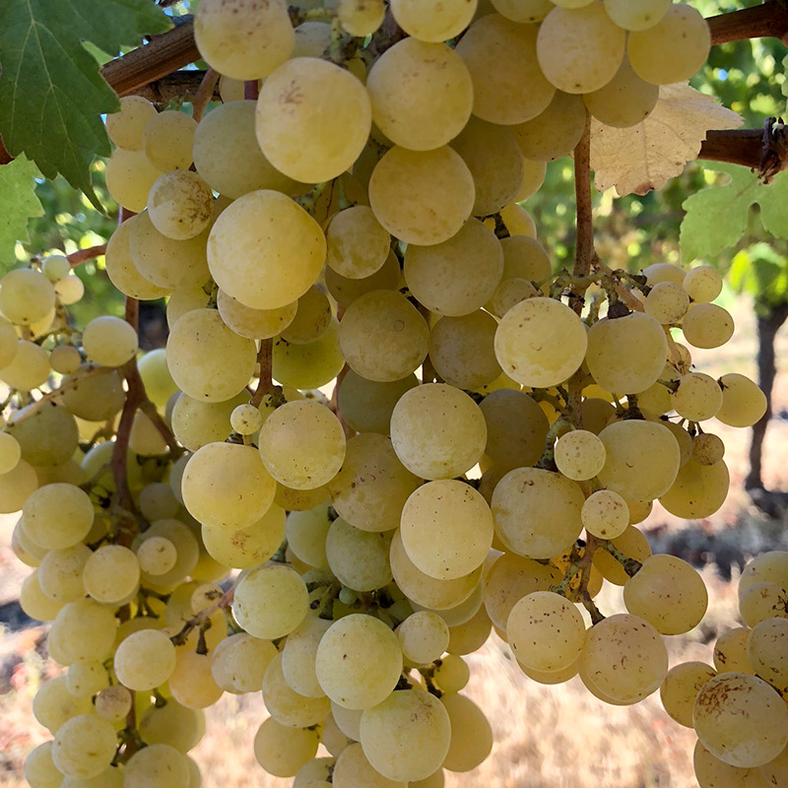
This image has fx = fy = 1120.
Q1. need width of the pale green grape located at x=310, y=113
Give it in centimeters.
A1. 1.6 cm

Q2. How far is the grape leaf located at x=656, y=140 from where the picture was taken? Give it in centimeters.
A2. 22.5 cm

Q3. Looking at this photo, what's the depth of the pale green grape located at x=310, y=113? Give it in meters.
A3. 0.144 m

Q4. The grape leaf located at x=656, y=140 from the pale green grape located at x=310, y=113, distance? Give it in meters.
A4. 0.104 m

